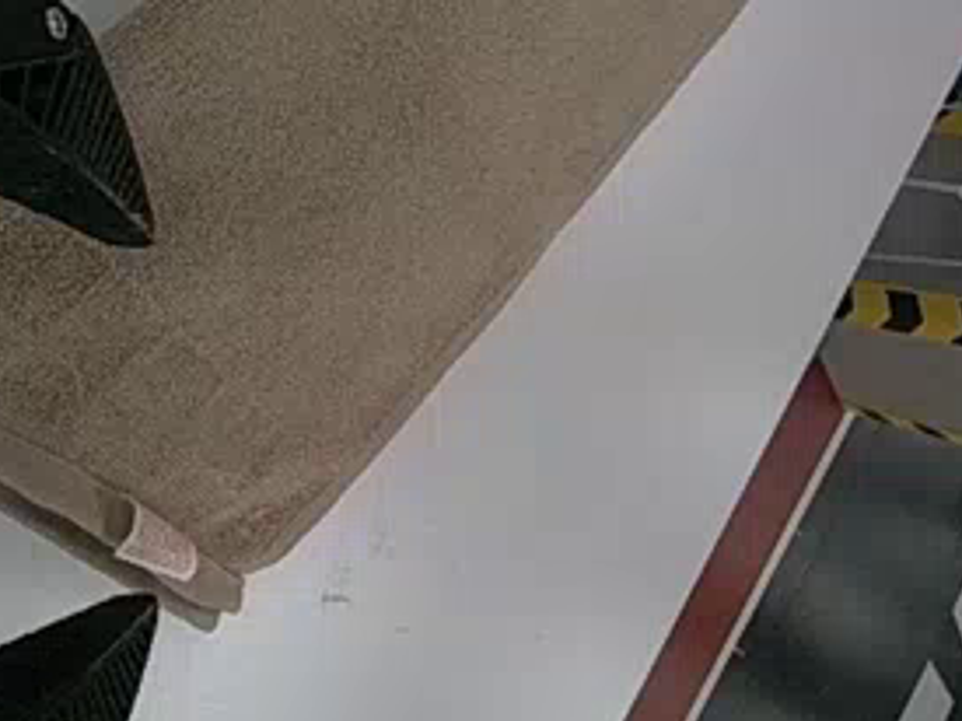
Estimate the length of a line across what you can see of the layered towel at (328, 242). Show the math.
True span ≈ 16.7 cm
Endpoints: (106, 51), (456, 352)
Span in the image = sqrt((456 - 106)^2 + (352 - 51)^2) = 462 px
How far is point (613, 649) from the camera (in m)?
0.518
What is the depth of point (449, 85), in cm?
28.6
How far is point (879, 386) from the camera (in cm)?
259.9
